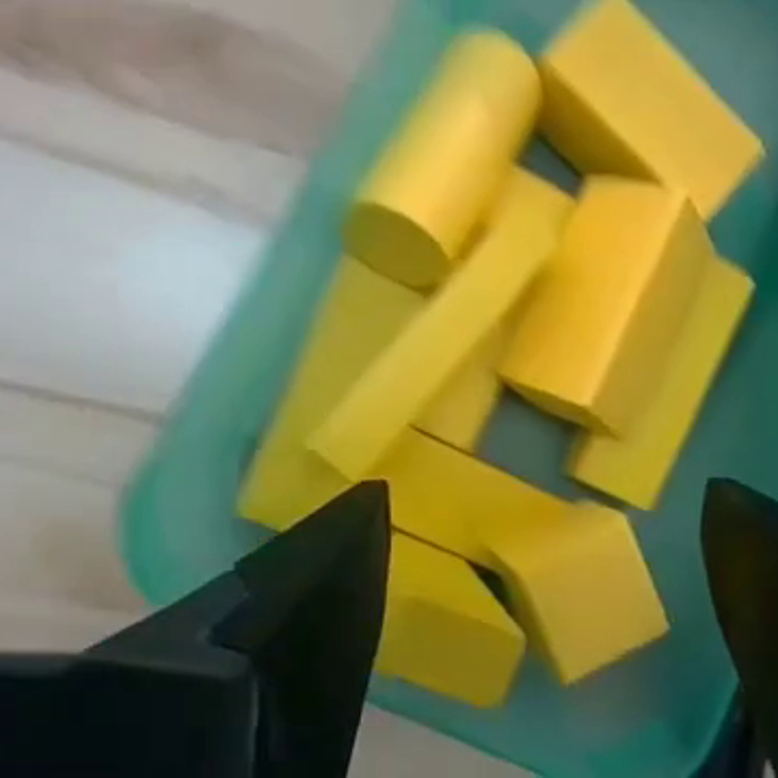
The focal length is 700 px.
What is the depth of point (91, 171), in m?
0.18
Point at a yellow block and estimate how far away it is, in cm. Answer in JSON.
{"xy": [664, 132], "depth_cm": 18.2}
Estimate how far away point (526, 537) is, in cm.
17.6
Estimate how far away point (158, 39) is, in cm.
18.8
